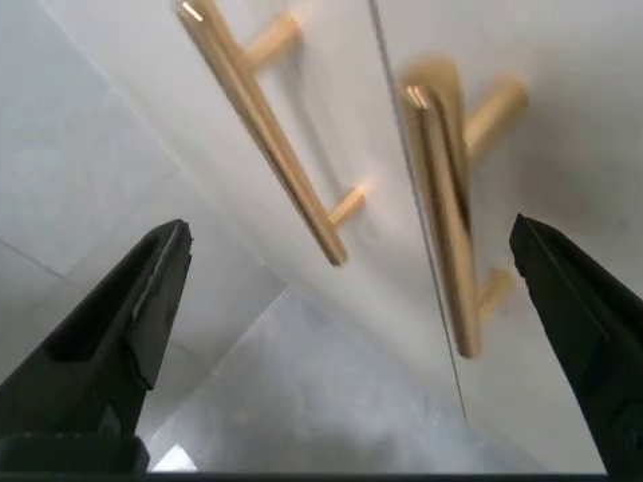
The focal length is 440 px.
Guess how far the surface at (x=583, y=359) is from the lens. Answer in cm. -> 9.1 centimeters
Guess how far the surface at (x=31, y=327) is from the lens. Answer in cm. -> 56.6 centimeters
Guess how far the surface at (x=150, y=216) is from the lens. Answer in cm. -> 59.7 centimeters
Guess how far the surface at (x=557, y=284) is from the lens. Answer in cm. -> 10.0 centimeters
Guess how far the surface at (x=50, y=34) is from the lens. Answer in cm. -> 43.2 centimeters
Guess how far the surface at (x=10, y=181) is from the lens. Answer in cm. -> 47.1 centimeters
